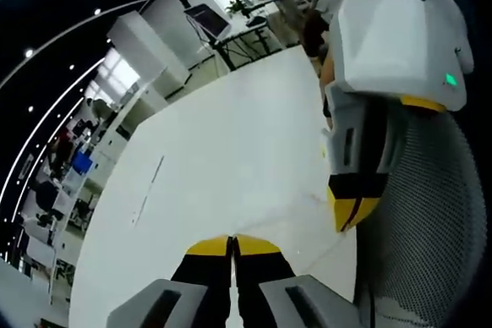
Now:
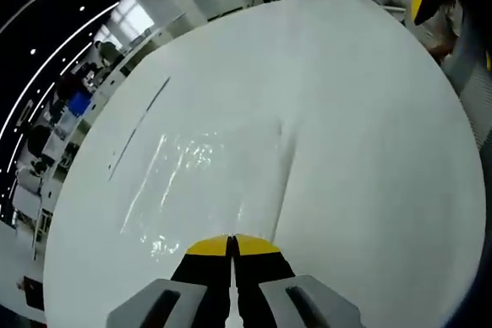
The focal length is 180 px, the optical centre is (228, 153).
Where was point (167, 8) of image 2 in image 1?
[150, 62]
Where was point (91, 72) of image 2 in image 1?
[87, 129]
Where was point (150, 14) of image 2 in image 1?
[135, 69]
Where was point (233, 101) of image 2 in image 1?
[200, 179]
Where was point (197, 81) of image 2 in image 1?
[181, 162]
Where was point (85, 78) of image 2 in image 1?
[82, 135]
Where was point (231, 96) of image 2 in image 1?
[199, 176]
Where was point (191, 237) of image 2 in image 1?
[185, 248]
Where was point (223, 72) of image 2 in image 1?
[195, 156]
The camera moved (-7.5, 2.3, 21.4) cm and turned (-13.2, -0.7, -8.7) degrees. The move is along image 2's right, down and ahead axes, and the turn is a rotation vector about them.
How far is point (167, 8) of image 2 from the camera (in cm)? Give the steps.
Match in image 1: (150, 62)
Lens distortion: too large to triangulate
Estimated depth ≈ 301.4 cm
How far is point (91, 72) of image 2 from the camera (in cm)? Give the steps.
Match in image 1: (87, 129)
Lens distortion: too large to triangulate
Estimated depth ≈ 327.2 cm
